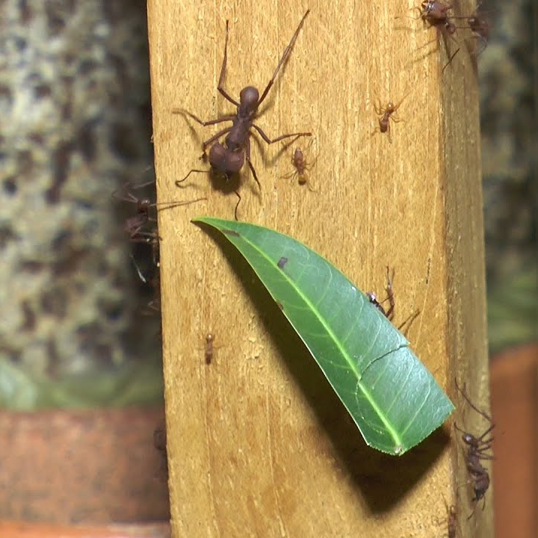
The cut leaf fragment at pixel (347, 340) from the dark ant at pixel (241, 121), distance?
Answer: 3.3 cm
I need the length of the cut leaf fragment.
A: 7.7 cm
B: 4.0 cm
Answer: B
